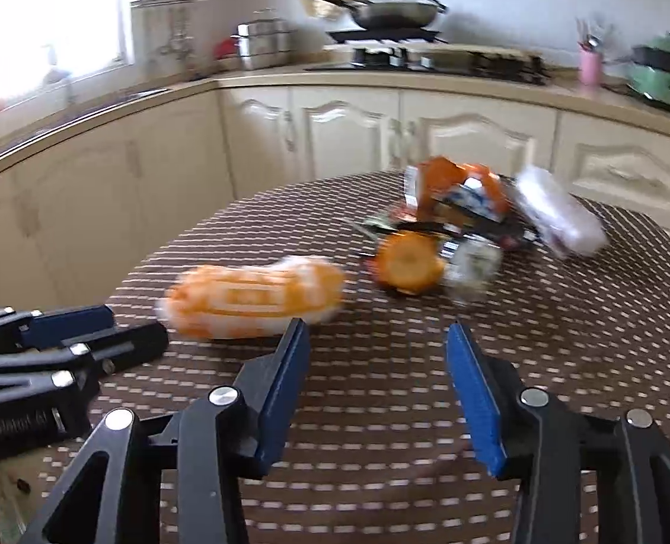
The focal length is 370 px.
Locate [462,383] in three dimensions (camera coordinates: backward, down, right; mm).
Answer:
(-100, 34, 37)

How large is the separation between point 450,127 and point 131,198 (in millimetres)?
1055

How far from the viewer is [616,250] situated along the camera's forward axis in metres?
0.266

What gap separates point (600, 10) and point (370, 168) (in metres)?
0.989

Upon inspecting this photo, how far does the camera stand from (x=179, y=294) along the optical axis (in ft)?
0.684

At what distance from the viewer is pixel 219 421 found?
0.242 ft

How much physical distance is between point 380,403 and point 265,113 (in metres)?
1.187

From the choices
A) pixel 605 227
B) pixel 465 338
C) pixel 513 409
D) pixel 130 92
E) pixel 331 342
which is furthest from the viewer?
pixel 130 92

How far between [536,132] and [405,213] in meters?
0.566

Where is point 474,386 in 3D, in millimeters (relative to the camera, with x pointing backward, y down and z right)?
(-89, 31, 36)

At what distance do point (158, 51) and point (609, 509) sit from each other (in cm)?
202.2

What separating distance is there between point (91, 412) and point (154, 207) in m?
1.200

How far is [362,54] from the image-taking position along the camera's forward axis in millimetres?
1064

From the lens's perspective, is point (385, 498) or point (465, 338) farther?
point (385, 498)

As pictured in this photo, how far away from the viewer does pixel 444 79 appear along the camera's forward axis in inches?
29.17

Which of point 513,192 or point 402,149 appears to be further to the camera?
point 402,149

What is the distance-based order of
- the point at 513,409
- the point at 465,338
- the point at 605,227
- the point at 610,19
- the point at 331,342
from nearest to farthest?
the point at 513,409
the point at 465,338
the point at 331,342
the point at 605,227
the point at 610,19

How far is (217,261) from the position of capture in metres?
0.319

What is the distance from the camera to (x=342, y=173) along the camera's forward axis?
1.103 m

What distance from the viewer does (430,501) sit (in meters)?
0.135

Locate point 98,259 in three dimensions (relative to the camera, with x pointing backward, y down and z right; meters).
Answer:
(-1.087, -0.021, -0.833)

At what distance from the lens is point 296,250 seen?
0.322m

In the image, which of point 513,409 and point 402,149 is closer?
point 513,409
